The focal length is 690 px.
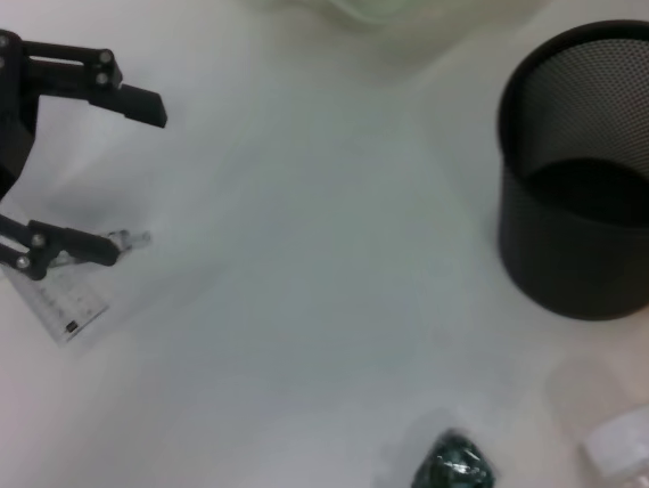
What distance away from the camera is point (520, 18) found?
1.239ft

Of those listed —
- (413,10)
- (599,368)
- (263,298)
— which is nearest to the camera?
(599,368)

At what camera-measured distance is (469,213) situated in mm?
339

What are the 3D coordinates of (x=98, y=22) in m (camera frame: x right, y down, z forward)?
(-0.142, -0.140, 0.441)

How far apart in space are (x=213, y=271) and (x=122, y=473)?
10.4cm

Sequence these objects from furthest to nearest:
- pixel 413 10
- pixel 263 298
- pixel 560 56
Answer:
1. pixel 413 10
2. pixel 263 298
3. pixel 560 56

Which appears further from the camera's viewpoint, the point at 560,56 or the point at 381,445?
the point at 381,445

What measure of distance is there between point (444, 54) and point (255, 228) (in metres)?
0.142

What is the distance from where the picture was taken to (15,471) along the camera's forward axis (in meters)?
0.336

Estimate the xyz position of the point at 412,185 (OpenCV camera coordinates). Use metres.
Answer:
(0.045, -0.030, 0.352)

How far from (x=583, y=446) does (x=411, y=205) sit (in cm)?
13.5

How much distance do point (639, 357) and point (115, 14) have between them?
36.0 cm

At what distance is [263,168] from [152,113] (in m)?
0.069

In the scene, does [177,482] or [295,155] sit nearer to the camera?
[177,482]

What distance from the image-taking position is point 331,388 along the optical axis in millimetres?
319

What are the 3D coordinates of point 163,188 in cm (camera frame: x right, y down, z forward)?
(-8.9, -3.0, 38.2)

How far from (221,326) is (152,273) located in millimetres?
51

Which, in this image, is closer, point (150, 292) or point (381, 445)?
point (381, 445)

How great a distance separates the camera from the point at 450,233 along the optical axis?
0.337 m

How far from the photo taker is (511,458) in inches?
11.43

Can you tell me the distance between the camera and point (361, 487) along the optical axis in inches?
11.77

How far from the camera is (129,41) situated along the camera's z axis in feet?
1.410

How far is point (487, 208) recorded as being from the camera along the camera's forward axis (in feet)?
1.110
